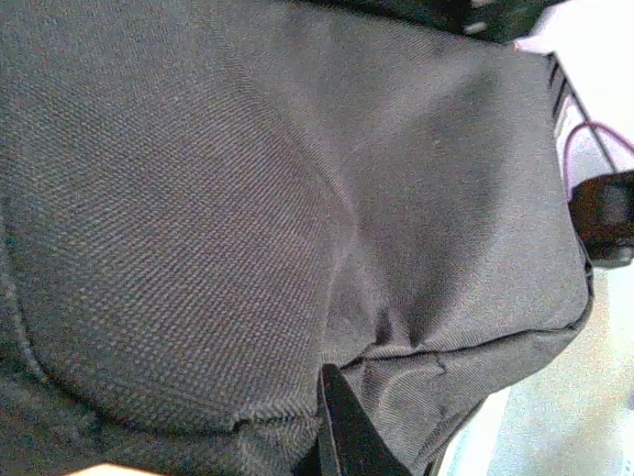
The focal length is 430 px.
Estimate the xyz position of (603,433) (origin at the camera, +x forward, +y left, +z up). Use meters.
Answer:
(0.638, -0.417, -0.284)

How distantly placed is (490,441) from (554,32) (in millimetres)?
564

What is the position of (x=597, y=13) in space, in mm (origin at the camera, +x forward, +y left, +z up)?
(588, -379, 303)

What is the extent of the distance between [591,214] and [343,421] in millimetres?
453

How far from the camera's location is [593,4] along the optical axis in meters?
0.581

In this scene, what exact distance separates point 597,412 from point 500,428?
0.837ft

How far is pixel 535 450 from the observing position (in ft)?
1.710

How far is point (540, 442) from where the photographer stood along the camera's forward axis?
0.530m

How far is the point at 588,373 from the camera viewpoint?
2.051ft

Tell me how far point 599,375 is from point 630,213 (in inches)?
13.75

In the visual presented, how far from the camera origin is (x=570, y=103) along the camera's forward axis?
2.192ft

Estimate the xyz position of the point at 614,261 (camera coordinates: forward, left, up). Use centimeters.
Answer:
(42.1, -28.6, -2.2)

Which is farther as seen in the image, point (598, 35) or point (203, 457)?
point (598, 35)

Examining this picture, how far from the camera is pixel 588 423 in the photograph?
611mm

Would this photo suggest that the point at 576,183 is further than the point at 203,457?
Yes

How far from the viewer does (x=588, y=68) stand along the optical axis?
64.8cm

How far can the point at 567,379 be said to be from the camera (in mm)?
584

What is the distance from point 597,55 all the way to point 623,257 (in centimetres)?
37.1

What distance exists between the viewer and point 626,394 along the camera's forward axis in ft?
2.293
